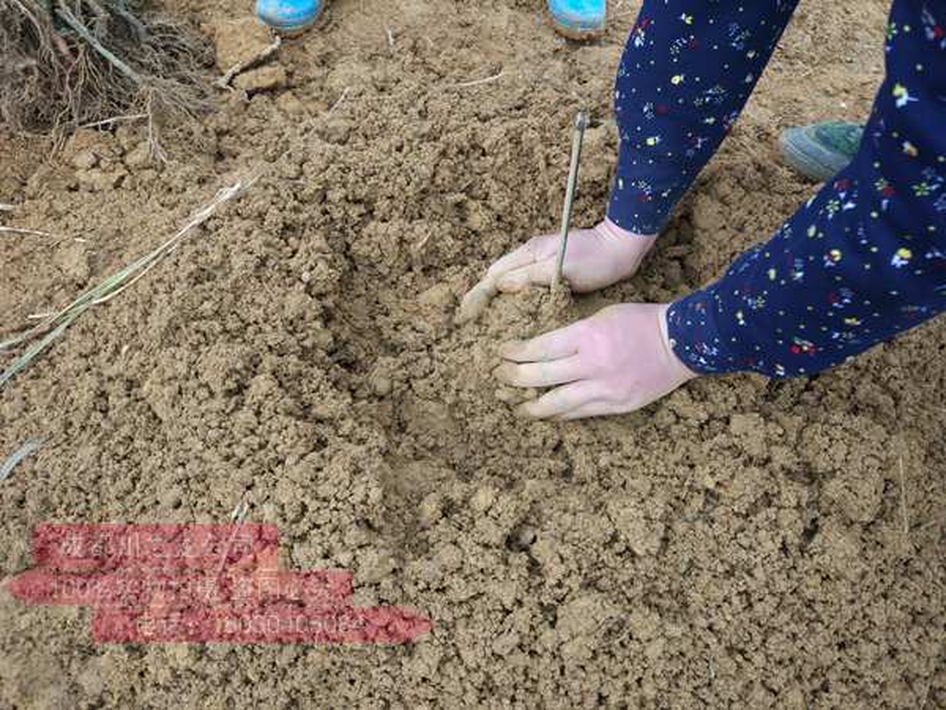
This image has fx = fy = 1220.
Tell me how wide the thin metal rod at pixel (571,190) is.
Approximately 0.7 cm
